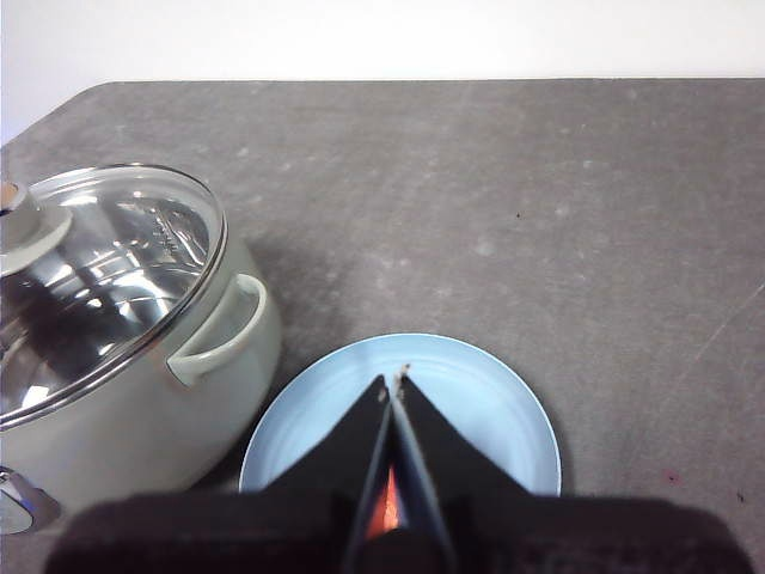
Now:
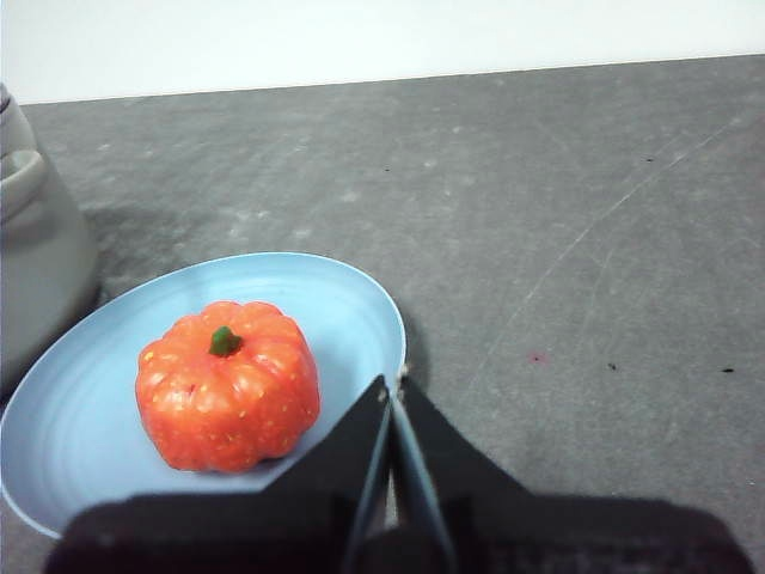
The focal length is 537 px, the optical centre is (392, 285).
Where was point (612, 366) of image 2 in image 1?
[740, 497]
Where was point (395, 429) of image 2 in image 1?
on the gripper
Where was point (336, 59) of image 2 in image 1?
[459, 54]
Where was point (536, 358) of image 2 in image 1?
[671, 477]
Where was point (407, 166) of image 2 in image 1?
[538, 213]
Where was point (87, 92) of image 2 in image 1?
[213, 73]
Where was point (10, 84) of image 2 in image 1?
[140, 61]
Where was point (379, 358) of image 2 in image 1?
[529, 458]
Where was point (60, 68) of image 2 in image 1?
[188, 50]
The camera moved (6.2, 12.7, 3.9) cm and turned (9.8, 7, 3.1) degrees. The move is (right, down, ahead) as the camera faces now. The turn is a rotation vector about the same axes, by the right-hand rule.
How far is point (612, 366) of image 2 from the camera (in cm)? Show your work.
Same point in image 1: (740, 497)
Lens distortion: small
Corrected for the turn = (740, 497) rotated by (-9.8, -7, -3.1) degrees = (690, 573)
Disparity in y = 573 - 366 = 207 px
Pixels from centre = 573 - 285 = 288 px
Depth = (focal length × move down - pixels from centre × move ahead) / disparity = (537 × 12.7 - 288 × 3.9) / 207 = (6819.9 - 1123.2) / 207 = 5696.7 / 207 = 27.5 cm
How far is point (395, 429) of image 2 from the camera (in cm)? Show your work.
Same point in image 1: it moves with the camera, so can't triangulate
Depth ≈ 10.7 cm
